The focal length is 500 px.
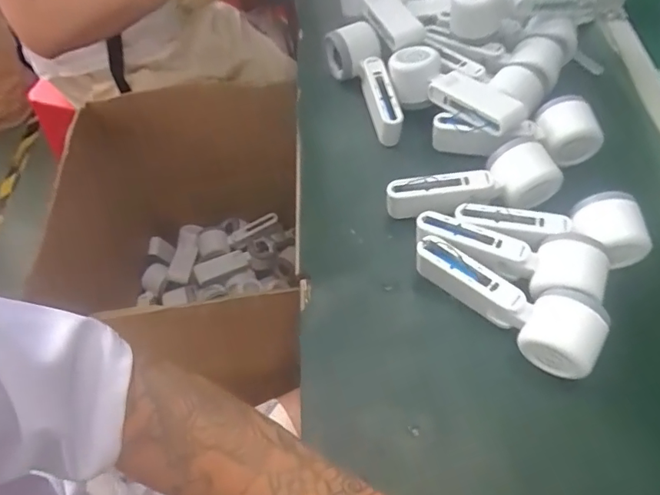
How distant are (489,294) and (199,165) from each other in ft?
2.290

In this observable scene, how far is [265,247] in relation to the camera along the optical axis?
1004mm

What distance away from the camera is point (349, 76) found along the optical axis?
60.6cm

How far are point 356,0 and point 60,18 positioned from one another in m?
0.384

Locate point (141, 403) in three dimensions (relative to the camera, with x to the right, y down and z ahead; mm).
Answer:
(-124, 102, 327)

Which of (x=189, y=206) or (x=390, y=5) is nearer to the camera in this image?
(x=390, y=5)

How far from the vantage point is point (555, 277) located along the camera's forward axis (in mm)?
419

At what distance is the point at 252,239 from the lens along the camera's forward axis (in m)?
0.992

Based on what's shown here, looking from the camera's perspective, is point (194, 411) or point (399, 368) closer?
point (194, 411)

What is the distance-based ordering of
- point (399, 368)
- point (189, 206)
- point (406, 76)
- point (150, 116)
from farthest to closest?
point (189, 206) > point (150, 116) > point (406, 76) > point (399, 368)

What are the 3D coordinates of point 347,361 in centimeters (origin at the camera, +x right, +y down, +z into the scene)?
(1.6, 10.2, 44.2)

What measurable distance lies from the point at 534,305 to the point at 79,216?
96.2cm

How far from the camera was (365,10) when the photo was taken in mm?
605

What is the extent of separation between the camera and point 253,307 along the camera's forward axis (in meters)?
0.588

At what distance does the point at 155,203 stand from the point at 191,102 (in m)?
0.335

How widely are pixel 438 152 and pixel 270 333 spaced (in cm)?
29.4

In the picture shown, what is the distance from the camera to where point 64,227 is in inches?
42.59

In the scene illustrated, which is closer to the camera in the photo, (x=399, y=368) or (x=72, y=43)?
(x=399, y=368)

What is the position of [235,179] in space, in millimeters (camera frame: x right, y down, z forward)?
(-192, -138, 1008)

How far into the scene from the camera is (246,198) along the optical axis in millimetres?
1057

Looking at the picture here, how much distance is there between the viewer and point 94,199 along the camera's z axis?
1.028m

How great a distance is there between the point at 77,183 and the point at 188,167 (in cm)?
22.7

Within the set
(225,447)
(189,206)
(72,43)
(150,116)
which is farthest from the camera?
(189,206)
